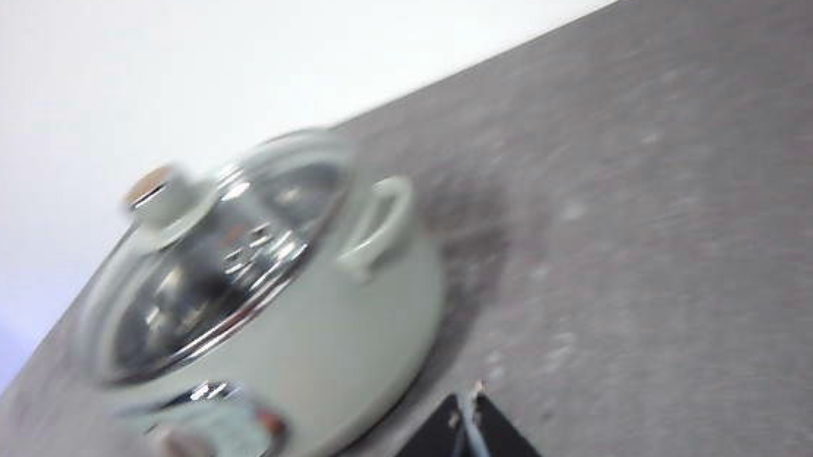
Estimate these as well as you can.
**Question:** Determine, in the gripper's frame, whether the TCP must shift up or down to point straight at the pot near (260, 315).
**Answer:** down

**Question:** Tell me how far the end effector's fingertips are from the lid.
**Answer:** 0.434 m

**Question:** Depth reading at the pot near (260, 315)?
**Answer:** 0.367 m

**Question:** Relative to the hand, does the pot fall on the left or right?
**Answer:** left

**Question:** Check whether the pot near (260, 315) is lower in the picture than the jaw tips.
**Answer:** no

